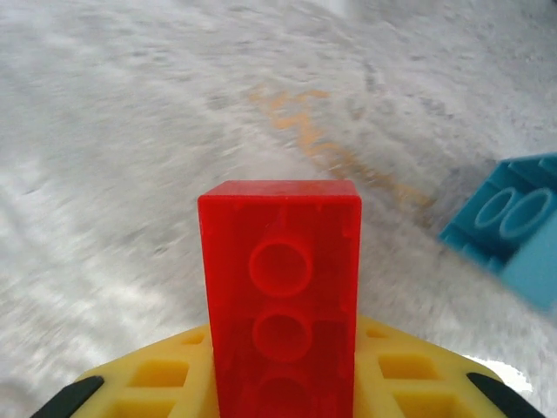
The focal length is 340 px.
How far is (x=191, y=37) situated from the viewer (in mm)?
120

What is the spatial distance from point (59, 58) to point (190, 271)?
0.097 meters

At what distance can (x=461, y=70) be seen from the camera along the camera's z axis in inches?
4.06

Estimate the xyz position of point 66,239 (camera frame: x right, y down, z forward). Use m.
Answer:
(-0.087, 0.012, 0.137)

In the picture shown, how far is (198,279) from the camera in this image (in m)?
0.127

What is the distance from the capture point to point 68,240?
0.137 metres

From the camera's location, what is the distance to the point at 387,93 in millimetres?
108

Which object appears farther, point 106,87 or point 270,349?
point 106,87

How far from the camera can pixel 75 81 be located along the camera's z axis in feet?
0.428

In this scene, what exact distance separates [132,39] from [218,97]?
0.041 meters

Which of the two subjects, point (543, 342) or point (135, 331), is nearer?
point (543, 342)

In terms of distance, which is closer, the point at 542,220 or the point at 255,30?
the point at 542,220

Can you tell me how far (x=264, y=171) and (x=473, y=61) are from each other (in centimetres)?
7.4

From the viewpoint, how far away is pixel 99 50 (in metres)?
0.127

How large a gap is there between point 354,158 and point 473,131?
3.7cm

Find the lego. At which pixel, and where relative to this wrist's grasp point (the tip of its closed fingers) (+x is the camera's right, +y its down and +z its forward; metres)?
[280, 279], offset (-0.001, -0.023, -0.032)

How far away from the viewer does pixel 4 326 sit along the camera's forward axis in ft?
0.482

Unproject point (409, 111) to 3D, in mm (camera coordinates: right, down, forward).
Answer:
(41, -31, 107)
